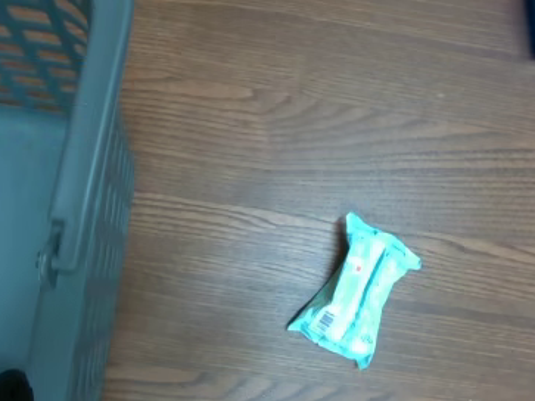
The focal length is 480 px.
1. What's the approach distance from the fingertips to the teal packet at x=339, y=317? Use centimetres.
The remaining forward travel before the fingers are even with the teal packet at x=339, y=317 is 29.0 centimetres.
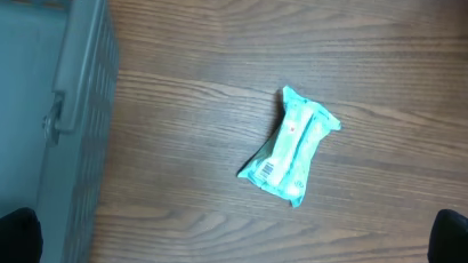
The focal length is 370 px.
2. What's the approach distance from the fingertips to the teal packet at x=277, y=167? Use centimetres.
The remaining forward travel before the fingers are even with the teal packet at x=277, y=167 is 29.0 centimetres.
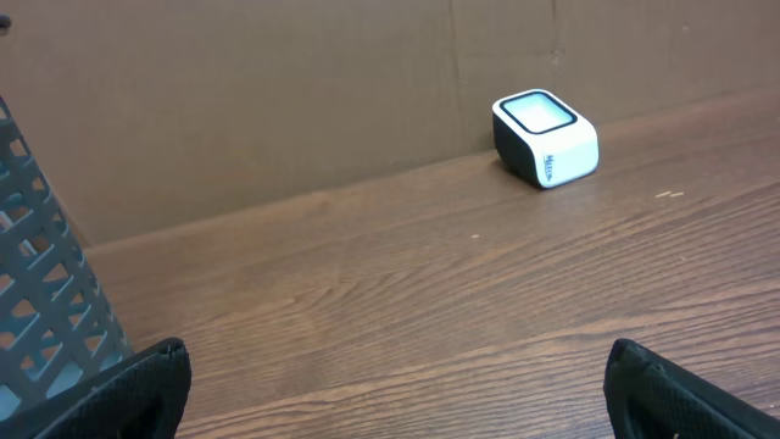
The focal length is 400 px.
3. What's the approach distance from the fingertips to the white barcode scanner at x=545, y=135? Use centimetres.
The remaining forward travel before the fingers are even with the white barcode scanner at x=545, y=135 is 39.7 centimetres.
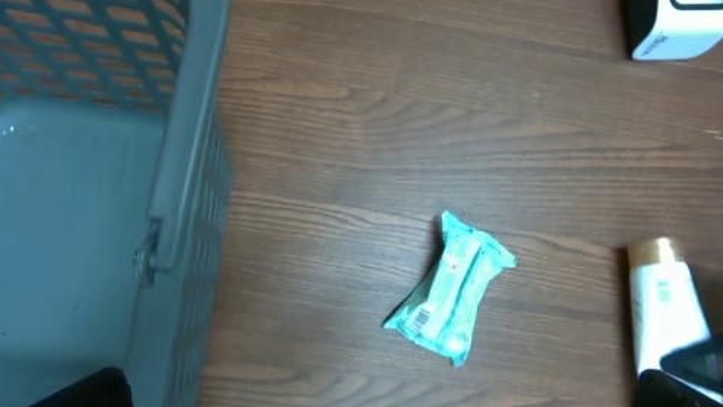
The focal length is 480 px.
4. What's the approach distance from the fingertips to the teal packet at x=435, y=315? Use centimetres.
The remaining forward travel before the fingers are even with the teal packet at x=435, y=315 is 29.1 centimetres.
